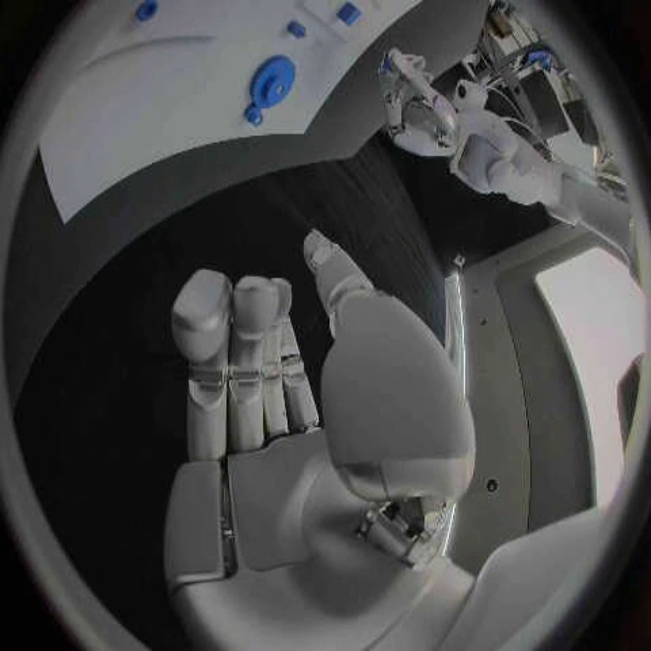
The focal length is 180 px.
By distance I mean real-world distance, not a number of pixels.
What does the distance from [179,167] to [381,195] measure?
1.81m

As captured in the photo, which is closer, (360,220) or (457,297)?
(360,220)

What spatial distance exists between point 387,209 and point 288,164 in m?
1.51

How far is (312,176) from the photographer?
100.3 cm

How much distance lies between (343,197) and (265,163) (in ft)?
3.35

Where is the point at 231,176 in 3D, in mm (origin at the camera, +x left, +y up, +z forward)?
(158, 211, 261)

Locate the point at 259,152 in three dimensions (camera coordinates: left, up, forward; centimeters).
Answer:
(10.9, 24.9, 26.2)

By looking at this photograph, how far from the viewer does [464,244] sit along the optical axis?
2.30 m

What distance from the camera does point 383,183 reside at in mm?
1633

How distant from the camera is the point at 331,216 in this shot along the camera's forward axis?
105.9 cm

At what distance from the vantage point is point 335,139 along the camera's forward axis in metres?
0.41

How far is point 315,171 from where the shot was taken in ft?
3.37

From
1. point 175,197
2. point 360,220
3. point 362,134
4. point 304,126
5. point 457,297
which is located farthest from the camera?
point 457,297

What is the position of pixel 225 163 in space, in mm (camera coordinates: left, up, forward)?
(149, 204, 221)

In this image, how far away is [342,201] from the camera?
1.15 metres

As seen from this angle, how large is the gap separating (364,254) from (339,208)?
0.994 ft

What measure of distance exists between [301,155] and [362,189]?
119.6cm

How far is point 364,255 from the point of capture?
1.21 metres

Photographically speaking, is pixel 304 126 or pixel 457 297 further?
pixel 457 297

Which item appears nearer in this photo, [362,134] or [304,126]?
[304,126]

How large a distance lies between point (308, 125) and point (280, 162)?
94 mm

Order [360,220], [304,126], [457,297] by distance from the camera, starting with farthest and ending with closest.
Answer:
[457,297], [360,220], [304,126]

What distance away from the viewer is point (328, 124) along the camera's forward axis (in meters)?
0.32
